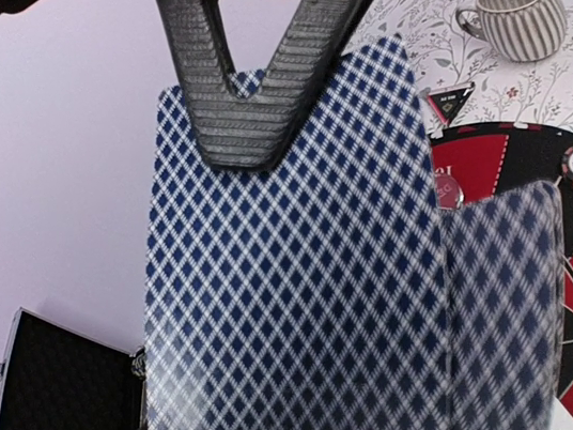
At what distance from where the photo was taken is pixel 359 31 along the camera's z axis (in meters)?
0.606

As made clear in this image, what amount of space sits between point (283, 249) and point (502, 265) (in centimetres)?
3.8

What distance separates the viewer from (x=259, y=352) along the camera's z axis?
0.212 feet

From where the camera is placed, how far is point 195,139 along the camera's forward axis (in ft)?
0.249

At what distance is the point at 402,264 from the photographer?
0.058m

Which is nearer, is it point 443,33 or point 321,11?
point 321,11

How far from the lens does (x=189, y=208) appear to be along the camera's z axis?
7.4 centimetres

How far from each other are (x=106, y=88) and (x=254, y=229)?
0.564 metres

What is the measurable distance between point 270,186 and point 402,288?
31 millimetres

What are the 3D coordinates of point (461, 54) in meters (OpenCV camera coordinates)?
(0.225, -0.208, 0.403)

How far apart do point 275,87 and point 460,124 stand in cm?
35.3

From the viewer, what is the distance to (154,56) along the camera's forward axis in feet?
1.794

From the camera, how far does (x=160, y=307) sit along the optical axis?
72 millimetres

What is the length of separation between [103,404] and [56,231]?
0.279m

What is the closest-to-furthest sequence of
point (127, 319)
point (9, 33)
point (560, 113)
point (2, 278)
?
point (560, 113), point (9, 33), point (2, 278), point (127, 319)

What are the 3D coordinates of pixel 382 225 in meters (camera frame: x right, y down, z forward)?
(0.017, 0.002, 0.062)

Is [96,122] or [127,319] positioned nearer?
[96,122]

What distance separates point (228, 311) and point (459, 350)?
4.3 centimetres

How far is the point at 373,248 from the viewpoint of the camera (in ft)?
0.201

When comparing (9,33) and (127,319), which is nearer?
(9,33)

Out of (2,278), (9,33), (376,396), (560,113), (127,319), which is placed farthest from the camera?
(127,319)

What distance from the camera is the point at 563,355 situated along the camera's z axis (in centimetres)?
19.2

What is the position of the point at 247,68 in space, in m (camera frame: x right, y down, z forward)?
(-0.073, -0.277, 0.652)
